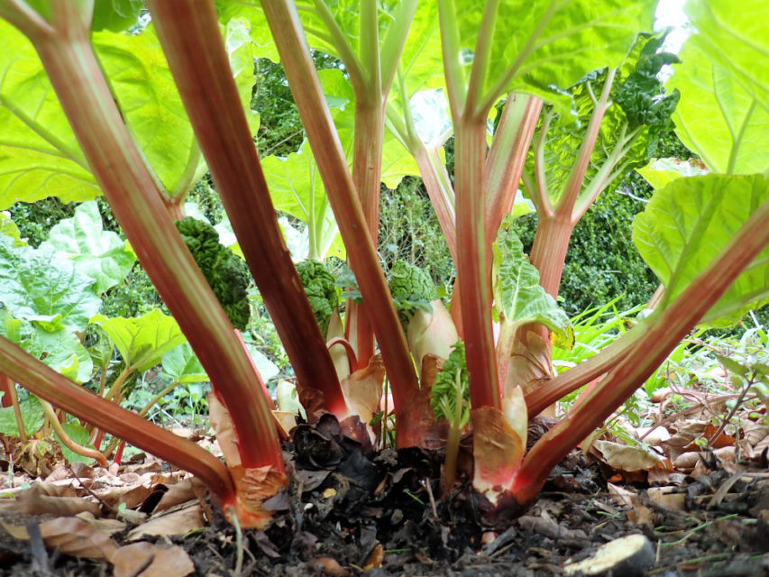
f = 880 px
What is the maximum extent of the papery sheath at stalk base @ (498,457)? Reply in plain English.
It's 10.0 centimetres long.
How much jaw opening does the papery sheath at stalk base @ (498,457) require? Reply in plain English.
Probably around 3.6 centimetres.
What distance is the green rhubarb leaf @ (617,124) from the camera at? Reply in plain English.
Maybe 86.9 centimetres.
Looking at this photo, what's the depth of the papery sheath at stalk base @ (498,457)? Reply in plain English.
The papery sheath at stalk base @ (498,457) sits about 65.3 centimetres away.
